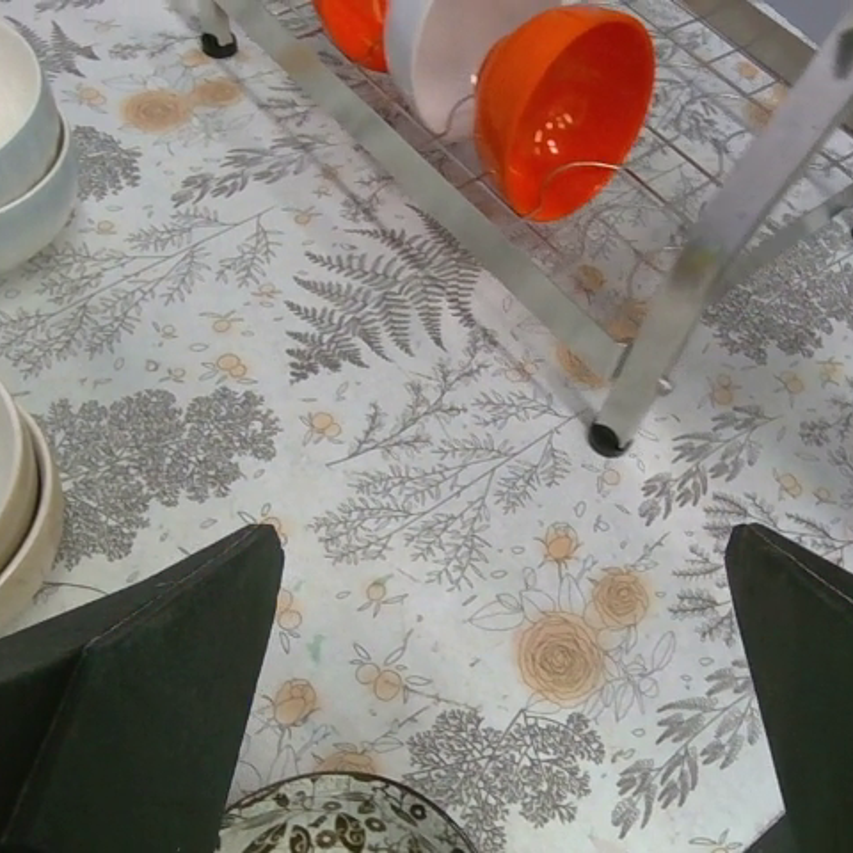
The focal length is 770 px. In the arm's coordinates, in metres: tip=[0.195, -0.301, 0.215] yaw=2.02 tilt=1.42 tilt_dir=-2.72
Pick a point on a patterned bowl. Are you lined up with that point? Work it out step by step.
Patterned bowl: at (326, 813)
Where the gripper would land, going straight down: (430, 727)
Error right in the image ≈ -0.037 m
Error up in the image ≈ -0.037 m
Image right, in the arm's axes = (cos(yaw), sin(yaw)) = (cos(2.02), sin(2.02)) = (-0.434, 0.901)
Image up, in the arm's axes = (-sin(yaw), cos(yaw)) = (-0.901, -0.434)
Move = error right × image right + error up × image up = -0.037 × (-0.434, 0.901) + (-0.037) × (-0.901, -0.434) = (0.049, -0.017) m
Target = tip + move = (0.195, -0.301) + (0.049, -0.017) = (0.244, -0.318) m
Distance to move = √(0.049² + (-0.017)²) = 0.052 m
Lined up (within 0.02 m)? 0.052 ≥ 0.02, so no
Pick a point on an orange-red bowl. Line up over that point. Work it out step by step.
Orange-red bowl: at (546, 57)
Where the gripper would land, going straight down: (430, 727)
Error right in the image ≈ 0.027 m
Error up in the image ≈ 0.281 m
Image right, in the arm's axes = (cos(yaw), sin(yaw)) = (cos(2.02), sin(2.02)) = (-0.434, 0.901)
Image up, in the arm's axes = (-sin(yaw), cos(yaw)) = (-0.901, -0.434)
Move = error right × image right + error up × image up = 0.027 × (-0.434, 0.901) + 0.281 × (-0.901, -0.434) = (-0.265, -0.098) m
Target = tip + move = (0.195, -0.301) + (-0.265, -0.098) = (-0.070, -0.399) m
Distance to move = √((-0.265)² + (-0.098)²) = 0.283 m
Lined up already (within 0.02 m)? 0.283 ≥ 0.02, so no
